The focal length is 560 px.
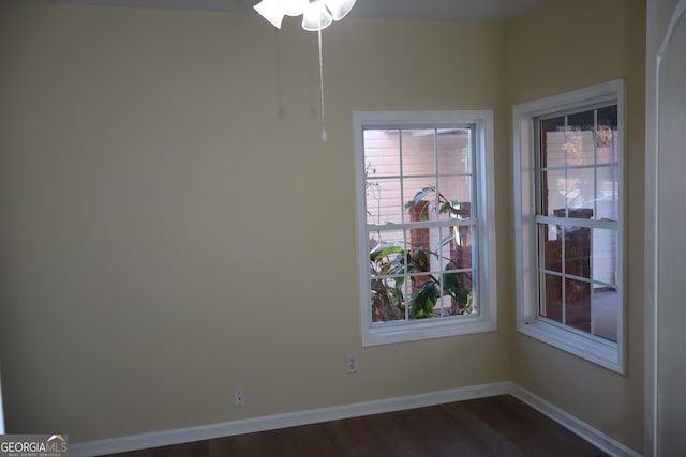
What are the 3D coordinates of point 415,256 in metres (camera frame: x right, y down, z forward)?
(0.54, 0.21, 4.14)

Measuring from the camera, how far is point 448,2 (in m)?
3.53

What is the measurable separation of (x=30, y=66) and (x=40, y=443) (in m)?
2.15

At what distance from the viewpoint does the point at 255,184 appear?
3.67 m

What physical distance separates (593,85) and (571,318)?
4.95 ft

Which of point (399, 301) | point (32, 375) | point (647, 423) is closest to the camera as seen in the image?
point (647, 423)

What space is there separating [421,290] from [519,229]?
2.75ft

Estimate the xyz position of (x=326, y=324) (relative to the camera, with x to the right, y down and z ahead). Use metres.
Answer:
(-0.12, 0.67, 3.85)

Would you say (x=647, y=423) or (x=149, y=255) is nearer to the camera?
(x=647, y=423)

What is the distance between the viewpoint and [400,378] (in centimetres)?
400

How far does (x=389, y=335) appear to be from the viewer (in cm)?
396

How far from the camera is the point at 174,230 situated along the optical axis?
3.55m

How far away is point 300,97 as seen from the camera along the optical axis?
3.71 m

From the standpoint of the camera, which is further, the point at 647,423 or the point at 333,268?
the point at 333,268

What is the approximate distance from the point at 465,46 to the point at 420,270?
65.3 inches

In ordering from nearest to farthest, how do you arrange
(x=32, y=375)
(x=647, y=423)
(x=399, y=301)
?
(x=647, y=423)
(x=32, y=375)
(x=399, y=301)

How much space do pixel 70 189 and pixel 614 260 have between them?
3.30 m

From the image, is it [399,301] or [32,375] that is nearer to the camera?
[32,375]

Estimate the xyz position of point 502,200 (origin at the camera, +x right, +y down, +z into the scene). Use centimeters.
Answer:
(118, -21, 412)

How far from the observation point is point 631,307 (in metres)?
3.04

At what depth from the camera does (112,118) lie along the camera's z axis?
11.2ft

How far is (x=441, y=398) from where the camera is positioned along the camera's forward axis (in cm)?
407

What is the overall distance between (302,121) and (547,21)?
1.71 m
